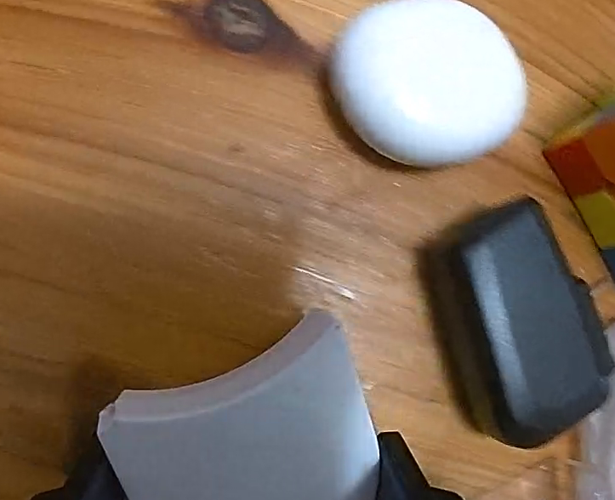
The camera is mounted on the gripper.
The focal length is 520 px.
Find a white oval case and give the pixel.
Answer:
(429, 78)
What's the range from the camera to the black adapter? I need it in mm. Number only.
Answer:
118
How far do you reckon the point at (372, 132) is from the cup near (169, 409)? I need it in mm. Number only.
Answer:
Not in the image.
